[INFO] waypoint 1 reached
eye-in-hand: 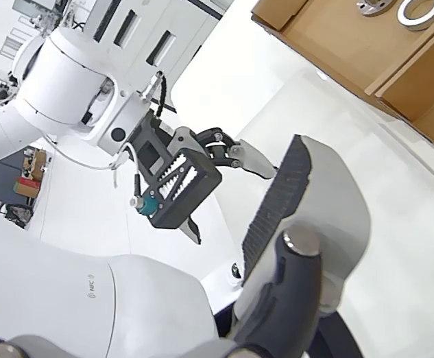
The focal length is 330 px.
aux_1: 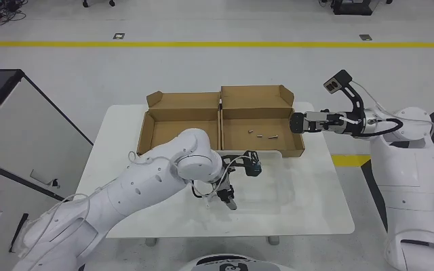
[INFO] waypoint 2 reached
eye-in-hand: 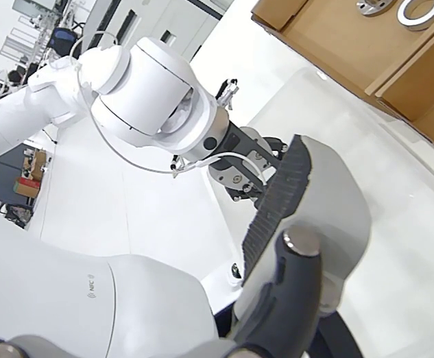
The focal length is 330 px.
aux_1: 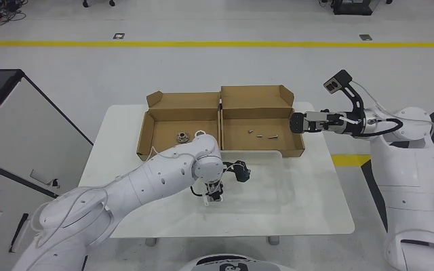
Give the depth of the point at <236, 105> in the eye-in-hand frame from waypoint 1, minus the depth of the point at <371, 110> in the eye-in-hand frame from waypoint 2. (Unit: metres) 0.224 m.
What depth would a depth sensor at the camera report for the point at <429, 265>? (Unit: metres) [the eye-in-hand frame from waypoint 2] 0.362 m.
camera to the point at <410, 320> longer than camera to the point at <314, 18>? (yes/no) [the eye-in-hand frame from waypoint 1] No.
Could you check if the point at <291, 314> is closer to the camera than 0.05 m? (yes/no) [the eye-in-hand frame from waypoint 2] No.
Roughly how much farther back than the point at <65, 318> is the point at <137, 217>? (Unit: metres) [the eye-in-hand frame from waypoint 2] 2.162 m.
